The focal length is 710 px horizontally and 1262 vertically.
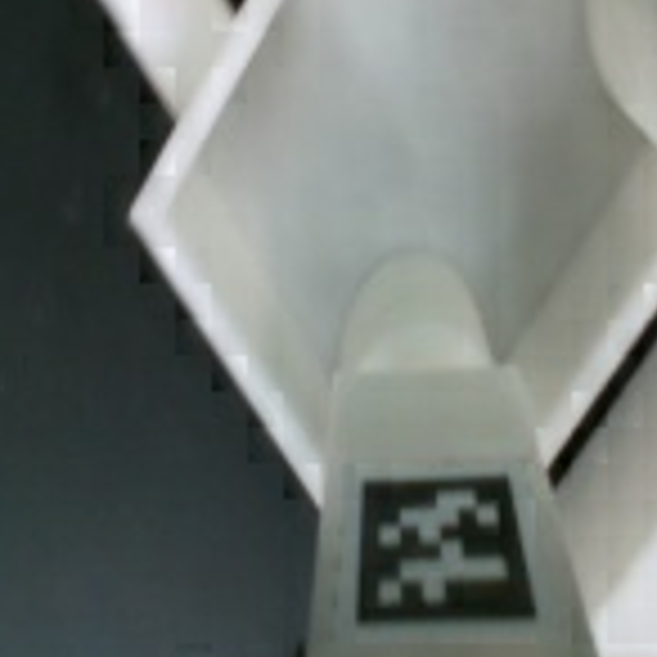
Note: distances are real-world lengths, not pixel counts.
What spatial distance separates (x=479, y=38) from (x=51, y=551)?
114 millimetres

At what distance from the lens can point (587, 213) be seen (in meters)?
0.145

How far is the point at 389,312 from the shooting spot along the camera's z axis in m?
0.134

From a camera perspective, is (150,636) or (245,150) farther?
(150,636)

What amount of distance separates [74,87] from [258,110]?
0.036 m

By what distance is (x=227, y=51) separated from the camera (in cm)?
11.9

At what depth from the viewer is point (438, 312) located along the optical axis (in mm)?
131

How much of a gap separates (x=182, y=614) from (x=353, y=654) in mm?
107

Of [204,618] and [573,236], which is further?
[204,618]

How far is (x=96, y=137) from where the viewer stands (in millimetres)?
149

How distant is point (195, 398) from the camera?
0.159 m

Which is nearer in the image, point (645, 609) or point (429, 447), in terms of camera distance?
point (429, 447)

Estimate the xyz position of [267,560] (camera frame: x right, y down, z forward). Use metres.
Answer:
(-0.014, 0.030, 0.166)

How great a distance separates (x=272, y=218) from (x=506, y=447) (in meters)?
0.071

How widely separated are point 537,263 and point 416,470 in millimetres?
70

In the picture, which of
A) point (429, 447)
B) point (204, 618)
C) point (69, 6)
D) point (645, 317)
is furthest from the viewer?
point (204, 618)

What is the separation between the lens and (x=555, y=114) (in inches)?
5.57

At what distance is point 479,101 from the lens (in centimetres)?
14.2

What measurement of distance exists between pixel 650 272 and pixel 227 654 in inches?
4.21

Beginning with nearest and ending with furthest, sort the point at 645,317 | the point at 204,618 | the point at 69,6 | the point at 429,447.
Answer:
the point at 429,447, the point at 645,317, the point at 69,6, the point at 204,618

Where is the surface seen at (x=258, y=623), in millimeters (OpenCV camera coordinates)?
(-16, 39, 169)

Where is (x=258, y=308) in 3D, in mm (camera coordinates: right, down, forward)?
(-13, -2, 140)

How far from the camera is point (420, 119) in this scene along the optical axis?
0.143 meters
